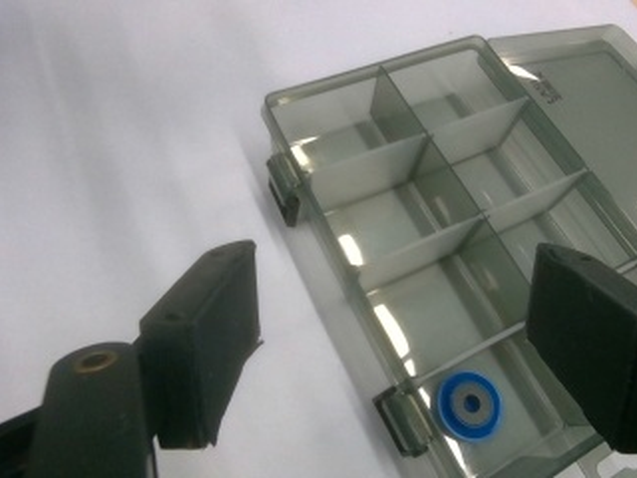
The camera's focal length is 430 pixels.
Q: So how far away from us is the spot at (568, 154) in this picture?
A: ~20.4 cm
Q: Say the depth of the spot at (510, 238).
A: ~22.2 cm
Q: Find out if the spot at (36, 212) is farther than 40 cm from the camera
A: No
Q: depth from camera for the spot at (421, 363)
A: ~19.3 cm
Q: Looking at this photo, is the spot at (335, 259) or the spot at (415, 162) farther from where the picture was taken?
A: The spot at (415, 162)
